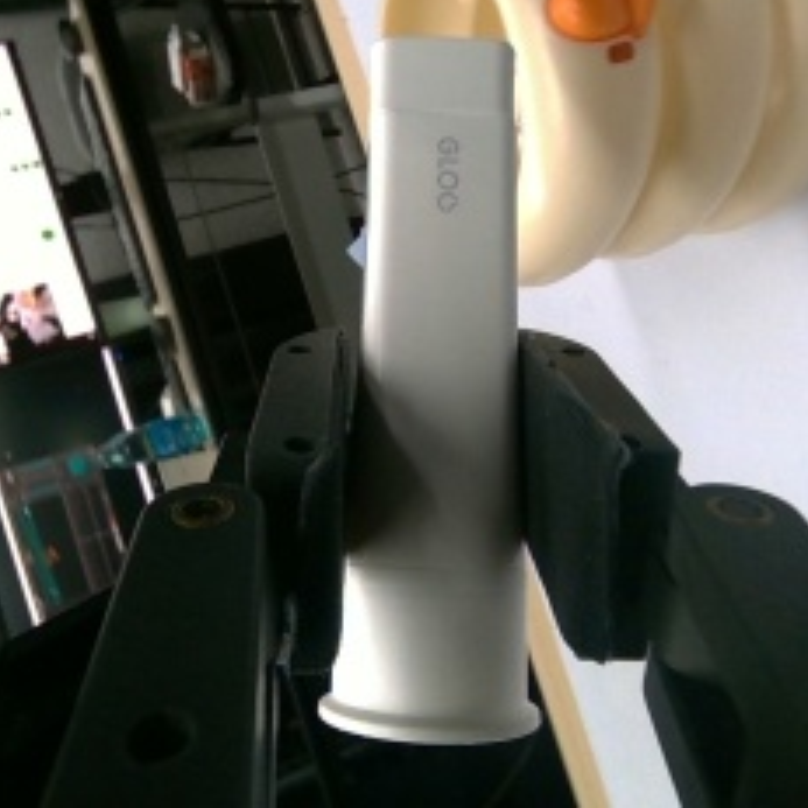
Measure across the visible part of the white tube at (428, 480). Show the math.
Physical span ≈ 8.3 cm
Endpoints: (428, 40), (428, 743)
Apparent span = 743 − 40 = 703 px
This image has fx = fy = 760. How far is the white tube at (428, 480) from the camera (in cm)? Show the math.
Depth = focal length × physical span ÷ apparent span = 760 × 8.3 ÷ 703 = 9.0 cm
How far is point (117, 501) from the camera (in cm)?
143.4
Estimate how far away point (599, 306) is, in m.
0.325
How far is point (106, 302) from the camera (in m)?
1.476
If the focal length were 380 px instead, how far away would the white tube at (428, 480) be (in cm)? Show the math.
Depth = focal length × physical span ÷ apparent span = 380 × 8.3 ÷ 703 = 4.5 cm
